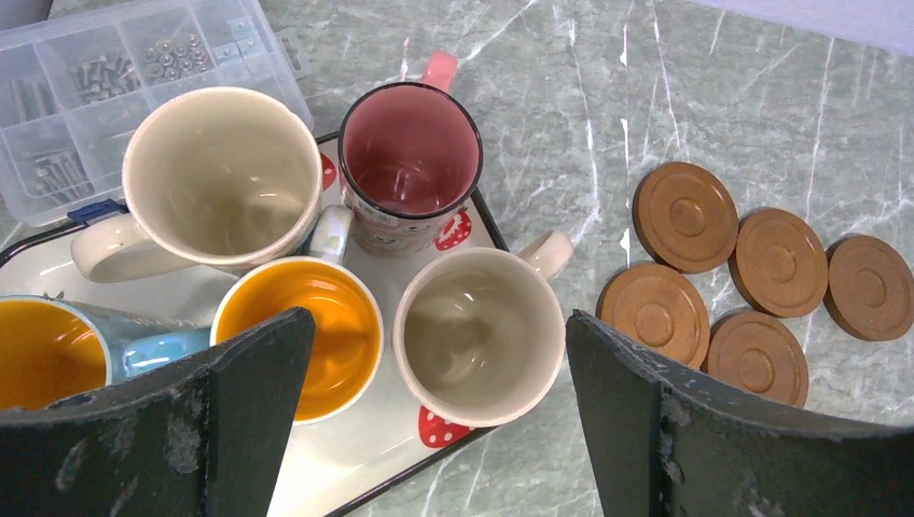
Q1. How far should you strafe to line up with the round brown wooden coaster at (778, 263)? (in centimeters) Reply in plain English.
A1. To line the gripper up with the round brown wooden coaster at (778, 263), it needs to move 32.5 centimeters to the right.

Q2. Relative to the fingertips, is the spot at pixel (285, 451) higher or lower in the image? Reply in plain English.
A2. The spot at pixel (285, 451) is lower in the image.

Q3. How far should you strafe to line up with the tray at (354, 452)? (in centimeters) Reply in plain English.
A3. To line the gripper up with the tray at (354, 452), it needs to move 7.0 centimeters to the left.

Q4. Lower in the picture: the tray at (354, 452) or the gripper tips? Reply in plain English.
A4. The tray at (354, 452) is lower in the picture.

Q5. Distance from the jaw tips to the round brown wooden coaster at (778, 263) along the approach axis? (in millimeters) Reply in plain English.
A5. The along-axis distance from the fingertips to the round brown wooden coaster at (778, 263) works out to 210 millimeters.

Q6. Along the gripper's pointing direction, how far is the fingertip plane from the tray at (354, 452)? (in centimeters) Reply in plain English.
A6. The forward offset of the tray at (354, 452) from the gripper's fingertips along the approach axis is 2.6 centimeters.

